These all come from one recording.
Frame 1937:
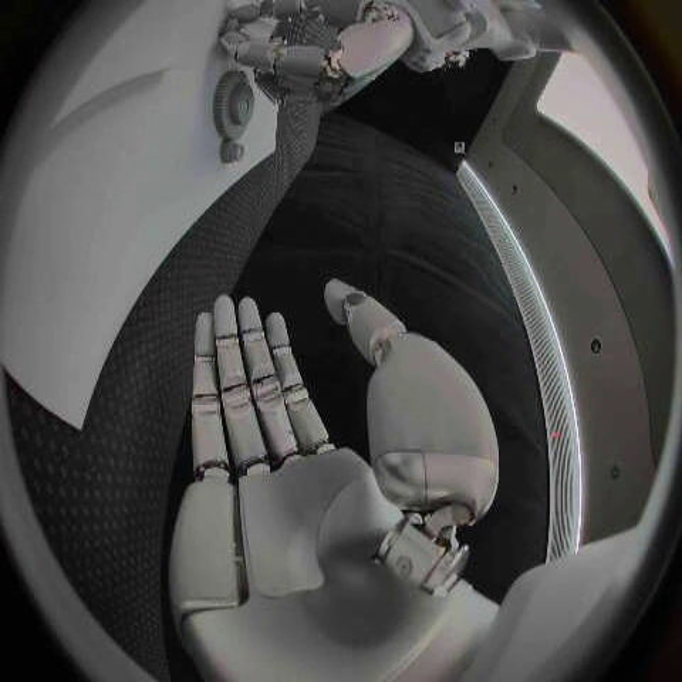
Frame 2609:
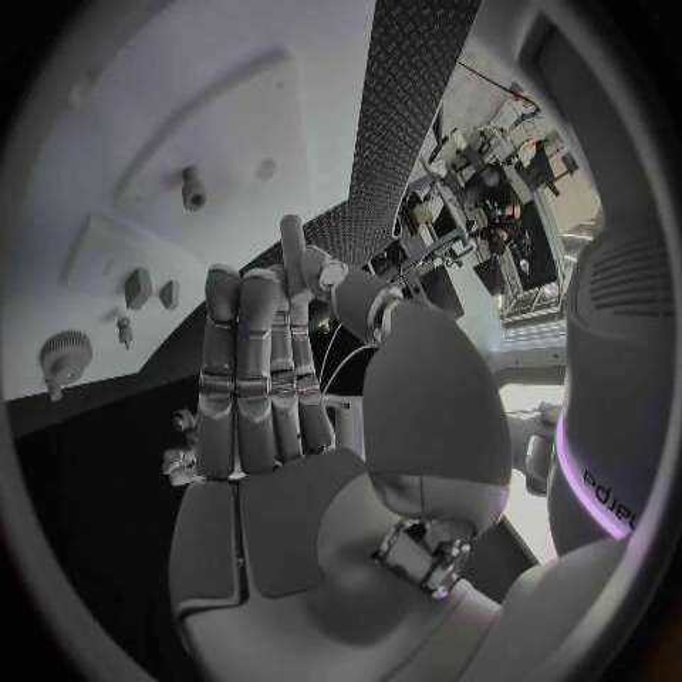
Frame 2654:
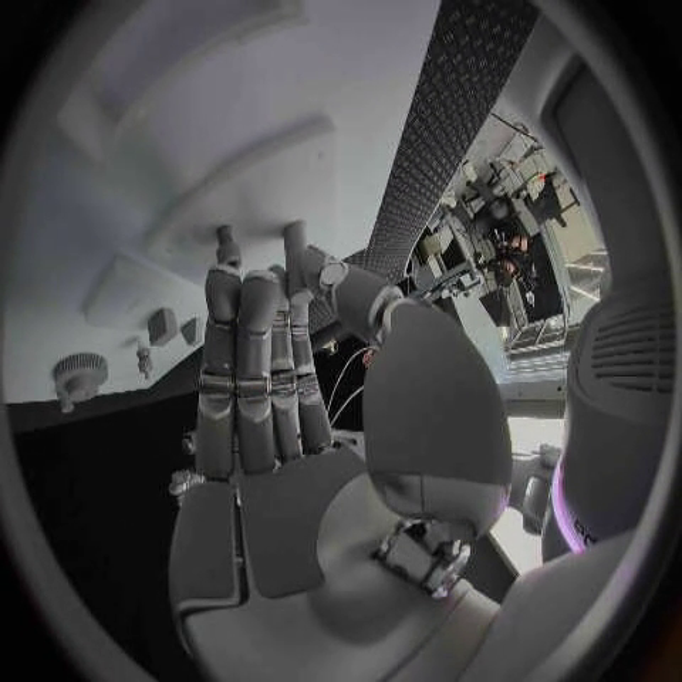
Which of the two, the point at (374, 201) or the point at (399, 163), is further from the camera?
Farther: the point at (374, 201)

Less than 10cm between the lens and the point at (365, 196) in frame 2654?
No.

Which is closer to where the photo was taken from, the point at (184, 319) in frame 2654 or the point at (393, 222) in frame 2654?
Pretty sure it's the point at (184, 319) in frame 2654.

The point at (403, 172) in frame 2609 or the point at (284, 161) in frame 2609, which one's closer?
The point at (284, 161) in frame 2609, I think.

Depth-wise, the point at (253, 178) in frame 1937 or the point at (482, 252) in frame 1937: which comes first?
Pretty sure it's the point at (253, 178) in frame 1937.

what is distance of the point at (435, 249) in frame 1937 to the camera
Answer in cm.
109.6cm, roughly.

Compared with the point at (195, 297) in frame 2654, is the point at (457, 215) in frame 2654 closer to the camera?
No.

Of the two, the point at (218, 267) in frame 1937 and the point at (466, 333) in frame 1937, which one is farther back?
Probably the point at (466, 333) in frame 1937.

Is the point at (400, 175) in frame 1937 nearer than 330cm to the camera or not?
Yes.

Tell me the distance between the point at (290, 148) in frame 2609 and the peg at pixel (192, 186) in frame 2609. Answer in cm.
Just about 7.3cm.

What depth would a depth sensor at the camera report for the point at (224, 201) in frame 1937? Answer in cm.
18.9cm.

